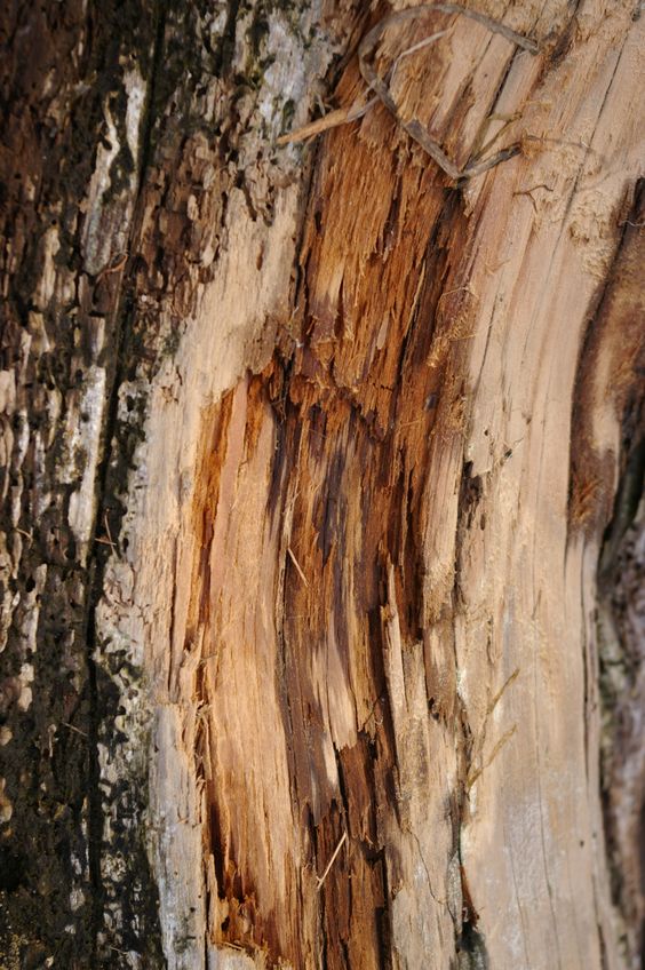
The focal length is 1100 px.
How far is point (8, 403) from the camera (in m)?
0.35
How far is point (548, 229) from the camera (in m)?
0.40
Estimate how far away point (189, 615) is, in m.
0.38
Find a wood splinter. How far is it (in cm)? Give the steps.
Pixel: (331, 863)
Edge pixels: (316, 890), (345, 832)
Size in the image = √((345 - 316)² + (890 - 832)²) = 65 px
True size ≈ 2.4 cm
Distance from the camera = focal length × true size / size in the image = 1100 × 2.4 / 65 = 40.6 cm
